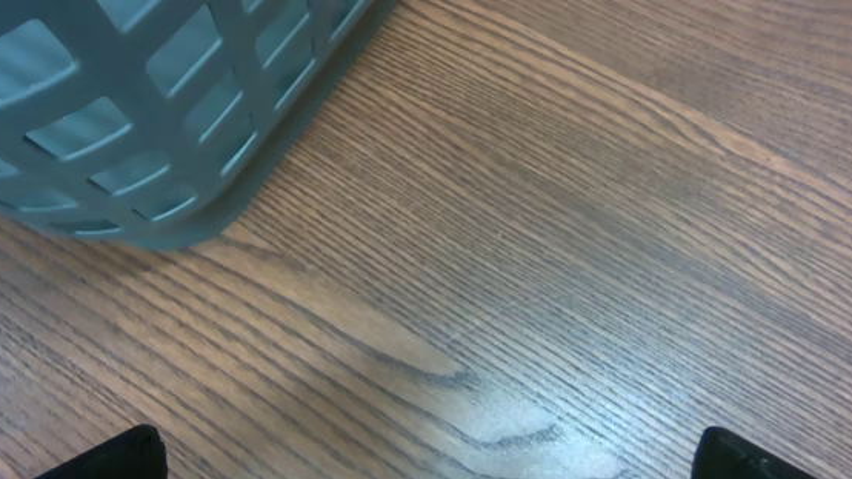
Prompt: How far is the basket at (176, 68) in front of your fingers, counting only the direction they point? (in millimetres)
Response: 62 mm

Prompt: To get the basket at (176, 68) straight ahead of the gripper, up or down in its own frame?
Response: Up

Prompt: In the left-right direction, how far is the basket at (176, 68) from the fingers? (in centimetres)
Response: Left: 6.0 cm

